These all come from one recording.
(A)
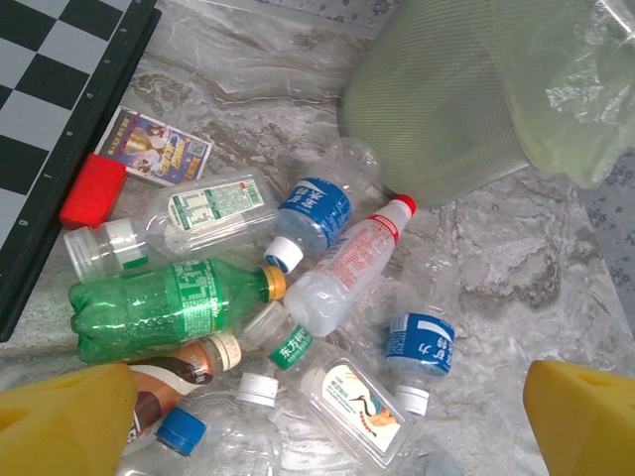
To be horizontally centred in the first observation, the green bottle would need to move right.
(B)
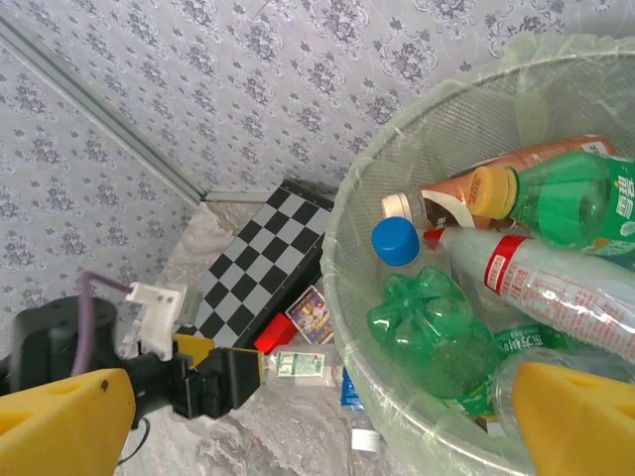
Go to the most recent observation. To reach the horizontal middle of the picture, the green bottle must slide left.
